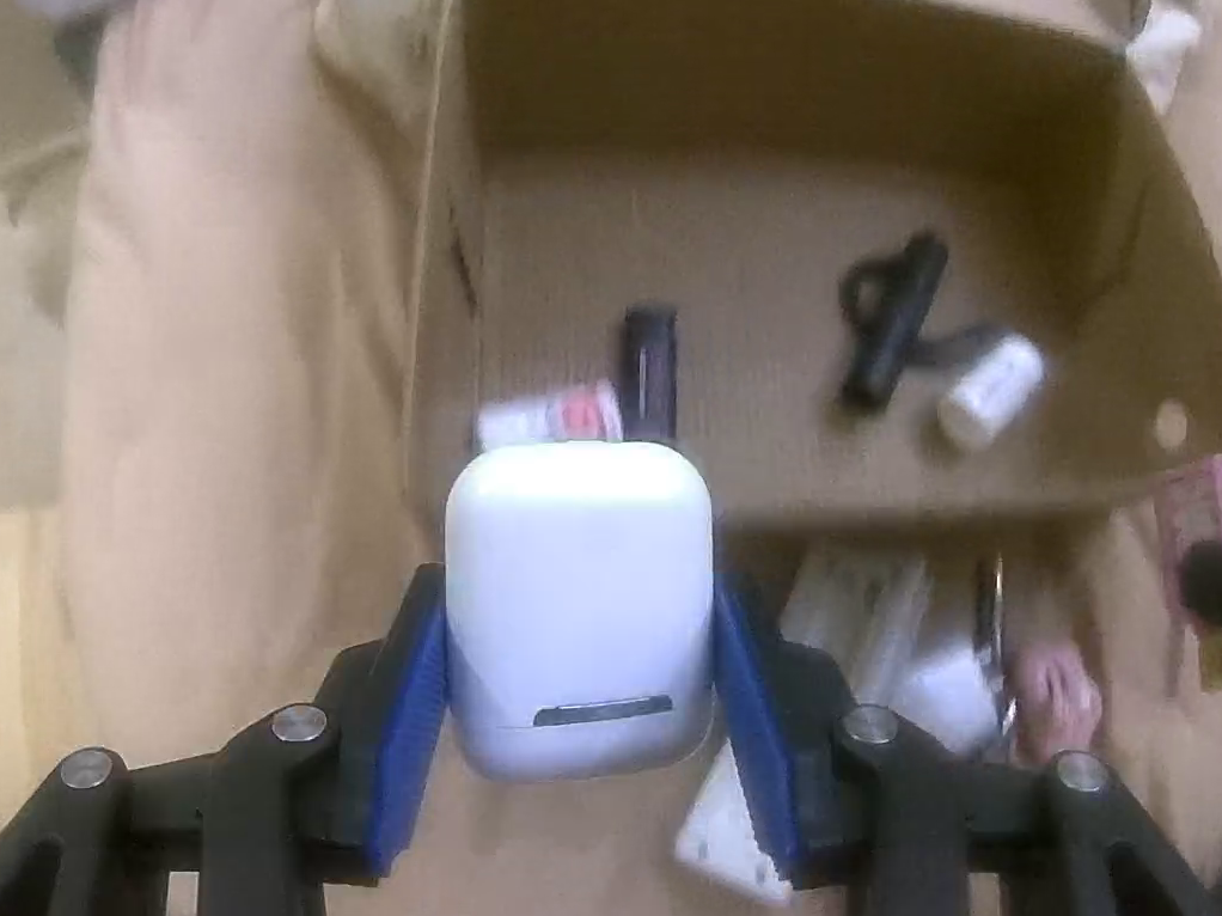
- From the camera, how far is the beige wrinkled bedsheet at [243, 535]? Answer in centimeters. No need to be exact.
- 25 cm
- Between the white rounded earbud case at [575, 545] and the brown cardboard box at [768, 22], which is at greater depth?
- The brown cardboard box
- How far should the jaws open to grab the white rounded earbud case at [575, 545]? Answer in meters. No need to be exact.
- 0.04 m
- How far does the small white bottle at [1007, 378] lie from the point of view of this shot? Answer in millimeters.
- 253 mm
